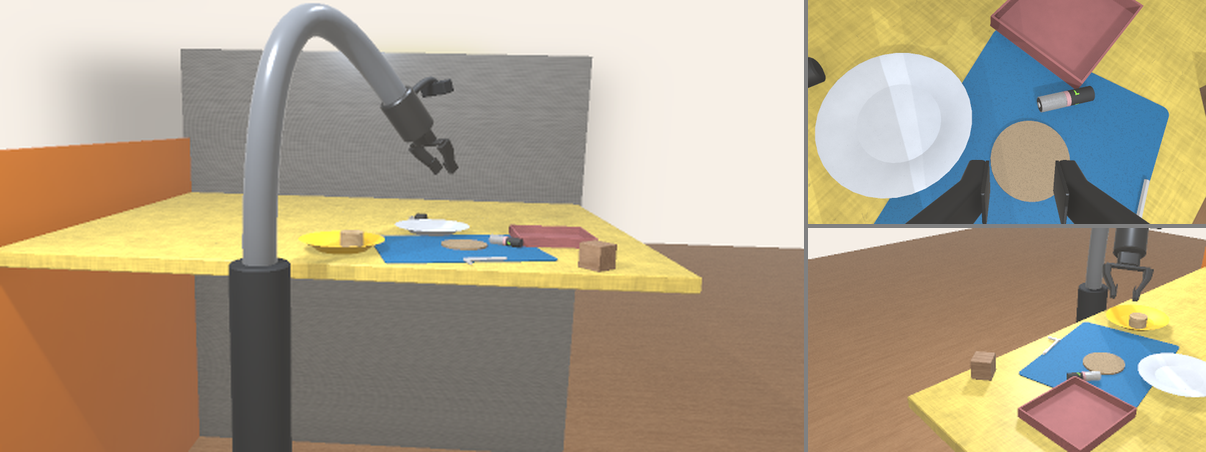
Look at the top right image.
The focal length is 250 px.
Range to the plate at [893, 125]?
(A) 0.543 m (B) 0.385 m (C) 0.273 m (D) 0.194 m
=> (C) 0.273 m
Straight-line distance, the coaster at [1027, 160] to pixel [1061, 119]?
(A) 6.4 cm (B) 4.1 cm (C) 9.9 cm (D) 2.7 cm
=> (A) 6.4 cm
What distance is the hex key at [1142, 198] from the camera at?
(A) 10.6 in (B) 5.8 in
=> (A) 10.6 in
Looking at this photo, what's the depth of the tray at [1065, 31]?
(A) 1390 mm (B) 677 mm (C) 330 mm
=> (C) 330 mm
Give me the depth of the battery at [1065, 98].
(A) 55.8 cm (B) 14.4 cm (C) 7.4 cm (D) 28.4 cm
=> (D) 28.4 cm
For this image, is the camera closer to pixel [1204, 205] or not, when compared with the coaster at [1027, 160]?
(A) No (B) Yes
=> (A) No
